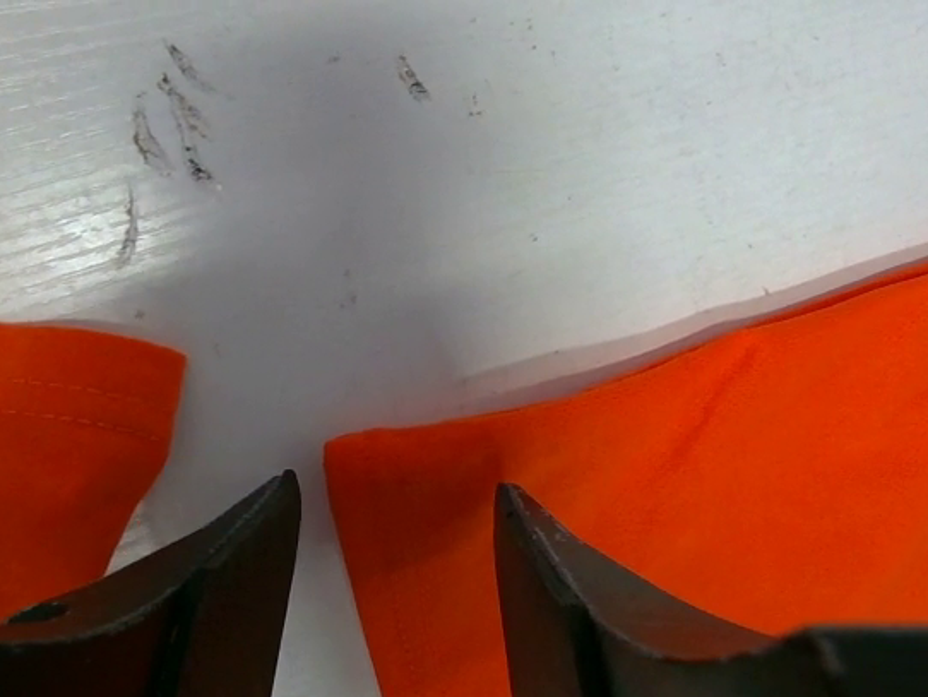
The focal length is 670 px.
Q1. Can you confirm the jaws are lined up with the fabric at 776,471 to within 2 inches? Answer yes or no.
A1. No

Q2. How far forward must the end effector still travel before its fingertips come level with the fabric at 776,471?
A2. Around 1.2 inches to go.

